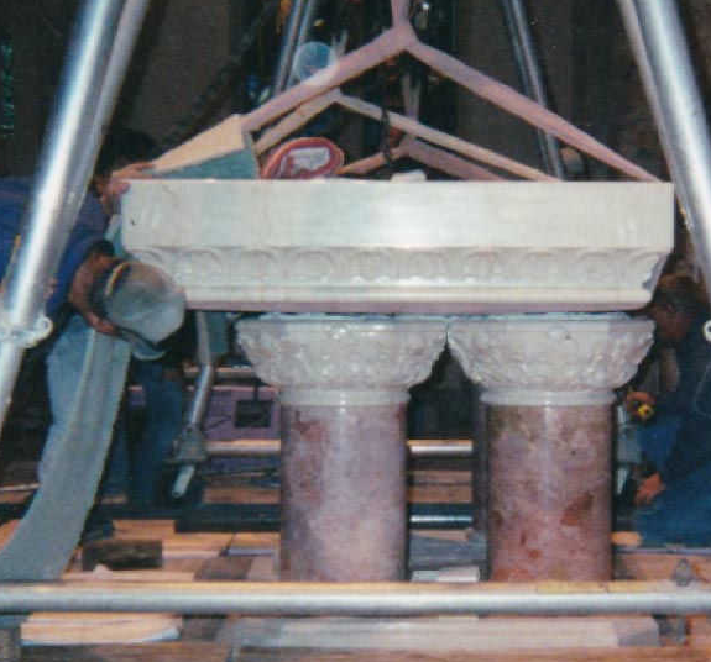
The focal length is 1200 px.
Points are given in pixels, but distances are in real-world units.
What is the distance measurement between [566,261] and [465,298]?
9.2 inches

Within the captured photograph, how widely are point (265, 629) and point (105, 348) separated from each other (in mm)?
813

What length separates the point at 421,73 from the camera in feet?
13.2

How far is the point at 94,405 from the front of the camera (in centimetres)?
303

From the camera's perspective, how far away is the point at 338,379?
289 centimetres

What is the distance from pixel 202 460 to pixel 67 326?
4.87ft

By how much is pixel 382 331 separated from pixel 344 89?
20.3 ft

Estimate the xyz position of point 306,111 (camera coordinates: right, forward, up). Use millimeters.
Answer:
(-140, 3365, 620)

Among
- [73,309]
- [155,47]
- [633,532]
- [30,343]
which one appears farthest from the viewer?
[155,47]

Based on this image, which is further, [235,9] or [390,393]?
[235,9]

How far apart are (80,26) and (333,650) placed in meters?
1.60

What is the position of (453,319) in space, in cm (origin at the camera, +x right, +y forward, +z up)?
(25, 305, 3)

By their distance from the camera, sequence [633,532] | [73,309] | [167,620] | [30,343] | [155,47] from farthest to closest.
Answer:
[155,47]
[633,532]
[167,620]
[73,309]
[30,343]

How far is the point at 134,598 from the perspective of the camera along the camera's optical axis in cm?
229

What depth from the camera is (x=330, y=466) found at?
2.89m

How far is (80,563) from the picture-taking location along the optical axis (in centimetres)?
386

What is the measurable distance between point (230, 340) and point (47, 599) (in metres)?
2.33

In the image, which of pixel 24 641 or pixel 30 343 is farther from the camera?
pixel 24 641

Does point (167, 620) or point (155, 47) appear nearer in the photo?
point (167, 620)

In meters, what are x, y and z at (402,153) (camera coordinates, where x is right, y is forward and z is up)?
(0.15, 3.87, 0.57)

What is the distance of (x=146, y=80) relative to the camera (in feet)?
30.6

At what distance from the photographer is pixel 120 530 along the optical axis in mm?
4480

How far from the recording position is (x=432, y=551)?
370cm
